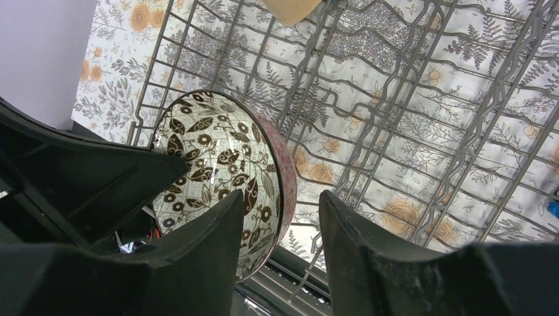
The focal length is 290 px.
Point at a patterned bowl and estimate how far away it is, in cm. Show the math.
Pixel: (229, 144)
Opposite edges: (153, 137), (289, 224)
Apparent size = sqrt((289 - 153)^2 + (224 - 137)^2) = 161 px
Physical size: about 11.1 cm
Distance = focal length * physical size / apparent size = 290 * 11.1 / 161 = 20.0 cm
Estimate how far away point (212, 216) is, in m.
0.104
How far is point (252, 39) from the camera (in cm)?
39.5
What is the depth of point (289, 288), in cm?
39.0
